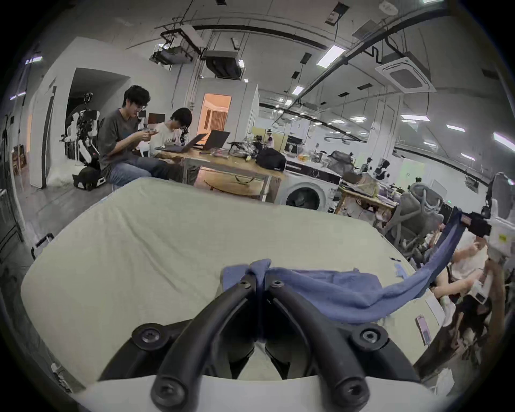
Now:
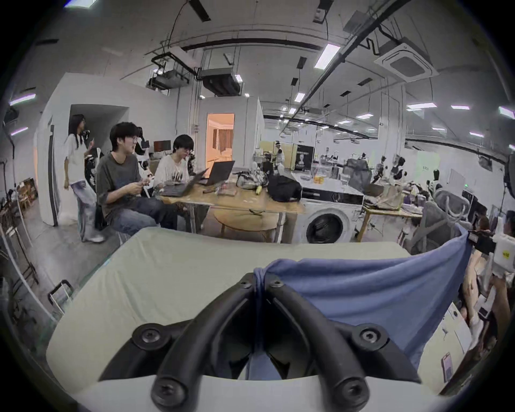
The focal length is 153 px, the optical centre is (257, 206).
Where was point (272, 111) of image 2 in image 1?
[268, 100]
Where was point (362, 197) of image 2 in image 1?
[339, 178]
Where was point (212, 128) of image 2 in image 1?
[206, 109]
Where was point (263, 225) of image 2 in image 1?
[248, 192]
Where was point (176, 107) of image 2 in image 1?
[175, 83]
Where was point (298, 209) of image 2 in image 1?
[281, 176]
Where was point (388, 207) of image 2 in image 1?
[362, 192]
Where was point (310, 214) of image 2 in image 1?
[291, 185]
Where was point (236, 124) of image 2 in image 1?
[231, 107]
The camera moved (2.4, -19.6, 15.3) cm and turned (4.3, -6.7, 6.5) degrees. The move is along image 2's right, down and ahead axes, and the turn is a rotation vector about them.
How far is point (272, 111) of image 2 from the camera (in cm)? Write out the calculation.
In image 1: (268, 100)
Lens distortion: too large to triangulate
Depth by eye ~ 678.4 cm
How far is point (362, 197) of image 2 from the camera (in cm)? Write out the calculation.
In image 1: (339, 178)
Lens distortion: too large to triangulate
Depth by eye ~ 111.2 cm
